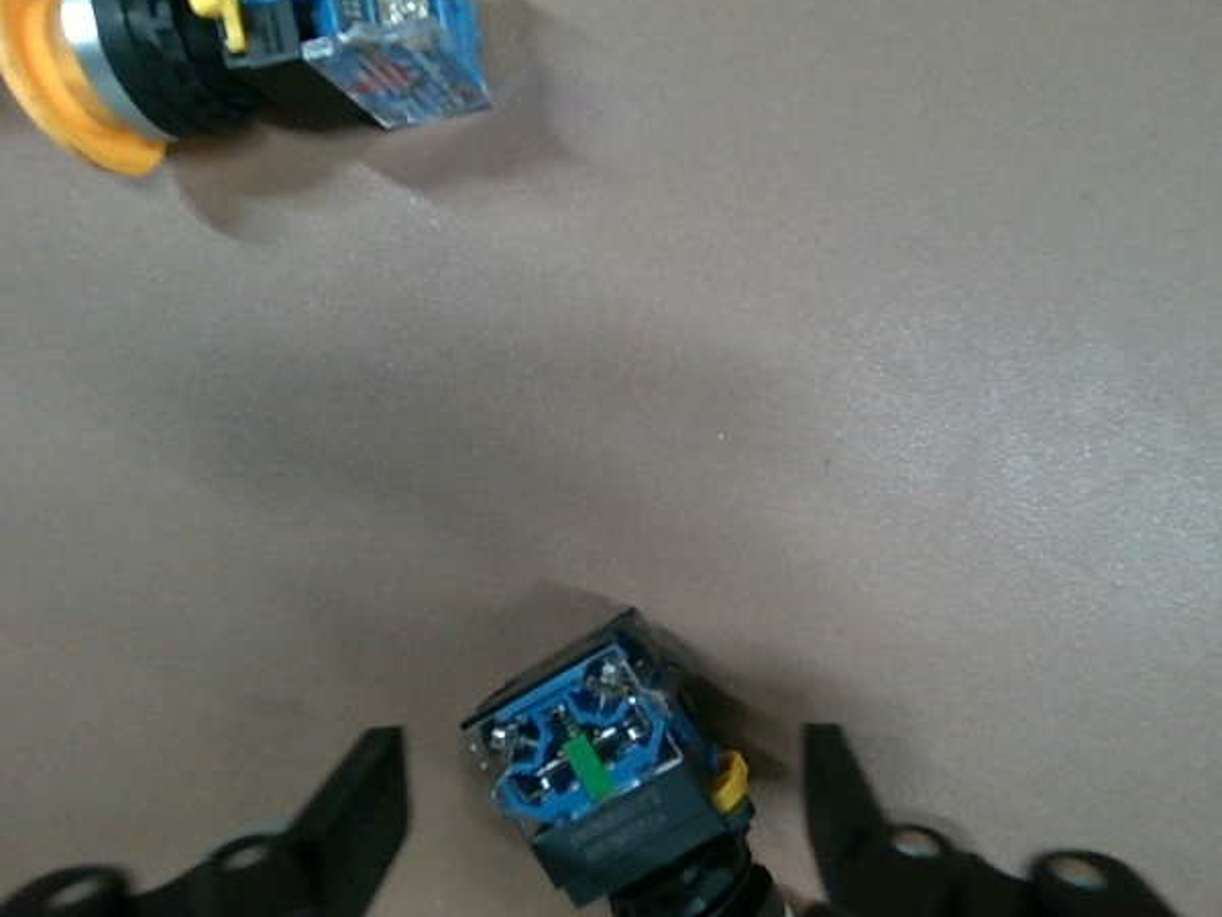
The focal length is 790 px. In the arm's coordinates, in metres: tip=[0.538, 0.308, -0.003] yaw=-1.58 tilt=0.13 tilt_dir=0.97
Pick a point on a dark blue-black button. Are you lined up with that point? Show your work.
Dark blue-black button: at (601, 777)
Where the gripper would land: (604, 750)
Gap right in the picture ≈ 0.004 m
Gap up in the picture ≈ 0.006 m, ignoring height (the point only appears below the landing spot because of the viewpoint)
Picture right, in the arm's axes = (cos(yaw), sin(yaw)) = (cos(-1.58), sin(-1.58)) = (-0.009, -1.000)
Picture up, in the arm's axes = (-sin(yaw), cos(yaw)) = (1.000, -0.009)
Move = gap right · picture right + gap up · picture up = 0.004 · (-0.009, -1.000) + 0.006 · (1.000, -0.009) = (0.006, -0.004) m
Goal = tip + move = (0.538, 0.308) + (0.006, -0.004) = (0.544, 0.304) m
Length of the move = √(0.006² + (-0.004)²) = 0.007 m
Lined up (within 0.02 m)? 0.007 < 0.02, so yes
